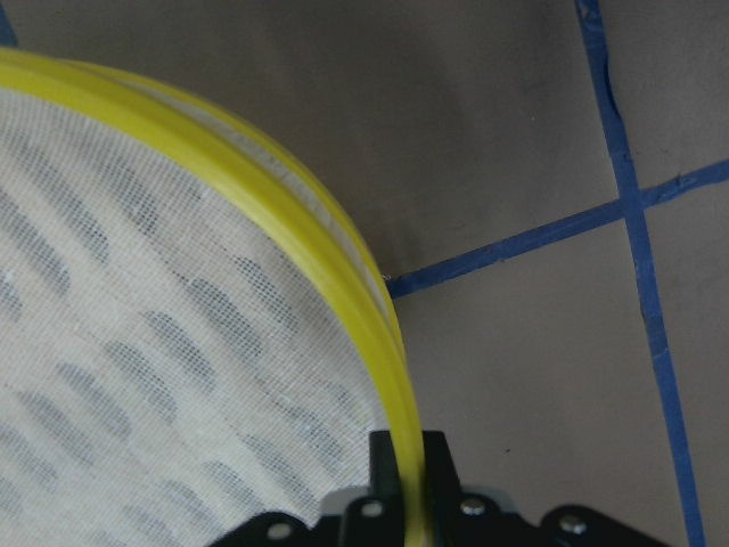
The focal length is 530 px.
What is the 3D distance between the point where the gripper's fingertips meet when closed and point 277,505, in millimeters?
50

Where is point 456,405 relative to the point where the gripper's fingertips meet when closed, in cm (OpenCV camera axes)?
(3.5, 1.2, 12.0)

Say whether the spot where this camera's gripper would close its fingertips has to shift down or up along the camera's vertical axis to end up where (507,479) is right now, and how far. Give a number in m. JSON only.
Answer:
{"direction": "down", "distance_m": 0.057}

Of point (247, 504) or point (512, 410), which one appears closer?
point (247, 504)

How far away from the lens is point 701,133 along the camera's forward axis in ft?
0.829

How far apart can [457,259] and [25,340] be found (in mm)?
181

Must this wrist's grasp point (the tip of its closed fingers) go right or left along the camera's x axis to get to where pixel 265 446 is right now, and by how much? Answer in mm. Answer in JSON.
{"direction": "left", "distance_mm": 44}

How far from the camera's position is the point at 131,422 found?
6.78 inches

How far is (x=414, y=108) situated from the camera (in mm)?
241

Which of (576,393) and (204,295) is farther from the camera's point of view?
(576,393)

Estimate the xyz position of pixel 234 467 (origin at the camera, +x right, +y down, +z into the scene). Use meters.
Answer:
(-0.044, 0.064, 0.175)

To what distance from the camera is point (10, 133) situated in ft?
0.456

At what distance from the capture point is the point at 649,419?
0.291 m

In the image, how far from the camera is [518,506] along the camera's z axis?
0.982 feet

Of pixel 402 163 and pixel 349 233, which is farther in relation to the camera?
pixel 402 163

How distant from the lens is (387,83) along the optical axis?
9.35 inches

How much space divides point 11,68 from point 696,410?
33.6 centimetres

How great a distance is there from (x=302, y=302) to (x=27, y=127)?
0.281ft

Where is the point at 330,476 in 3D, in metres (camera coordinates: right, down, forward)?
(-0.012, 0.066, 0.172)

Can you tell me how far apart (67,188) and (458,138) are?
16.5cm

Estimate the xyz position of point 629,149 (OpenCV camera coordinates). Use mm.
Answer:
(125, -59, 252)

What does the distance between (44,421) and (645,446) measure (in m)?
0.292

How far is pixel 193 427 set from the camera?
0.171 meters

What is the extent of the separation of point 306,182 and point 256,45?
0.421ft

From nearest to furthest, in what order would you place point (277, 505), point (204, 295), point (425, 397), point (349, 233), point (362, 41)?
point (349, 233) → point (204, 295) → point (277, 505) → point (362, 41) → point (425, 397)

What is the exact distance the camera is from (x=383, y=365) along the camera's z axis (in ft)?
0.409

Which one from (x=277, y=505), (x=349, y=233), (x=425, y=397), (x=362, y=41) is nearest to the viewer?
(x=349, y=233)
